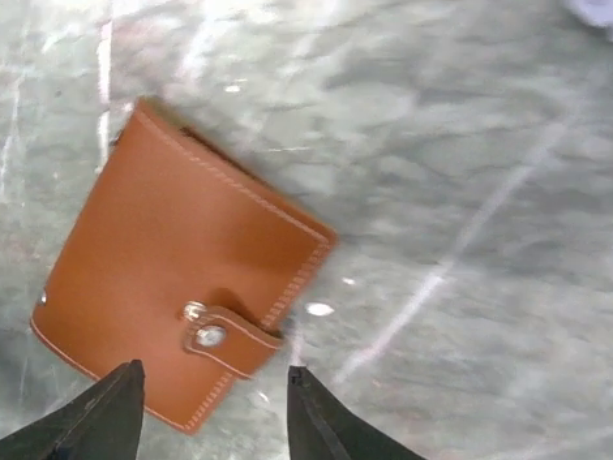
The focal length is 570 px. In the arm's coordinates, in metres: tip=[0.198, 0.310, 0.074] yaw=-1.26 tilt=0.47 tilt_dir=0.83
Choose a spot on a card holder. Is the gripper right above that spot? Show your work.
Card holder: pixel (193, 254)
Where the gripper would land: (253, 292)
Offset right in the picture ≈ -0.020 m
Offset up in the picture ≈ 0.012 m
Picture right, in the arm's axes = (cos(yaw), sin(yaw)) = (cos(-1.26), sin(-1.26)) = (0.306, -0.952)
Picture up, in the arm's axes = (-sin(yaw), cos(yaw)) = (0.952, 0.306)
Move = offset right * picture right + offset up * picture up = -0.020 * (0.306, -0.952) + 0.012 * (0.952, 0.306) = (0.005, 0.023) m
Goal = tip + move = (0.198, 0.310) + (0.005, 0.023) = (0.203, 0.333) m
Length of the move = sqrt(0.005^2 + 0.023^2) = 0.024 m
Lined up (within 0.02 m)? 0.024 >= 0.02, so no
